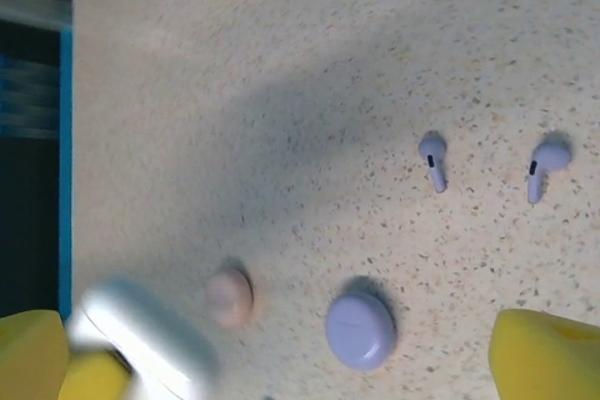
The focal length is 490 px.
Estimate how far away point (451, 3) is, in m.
0.301
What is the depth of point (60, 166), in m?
0.798
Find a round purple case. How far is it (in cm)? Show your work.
Position in the image: (359, 329)
Edges: (333, 298), (389, 354)
Size in pixels = sqrt((389 - 333)**2 + (354 - 298)**2) = 79 px
Actual size ~ 4.8 cm
Depth = focal length * actual size / size in pixels = 490 * 4.8 / 79 = 29.8 cm
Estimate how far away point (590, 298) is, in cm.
23.3
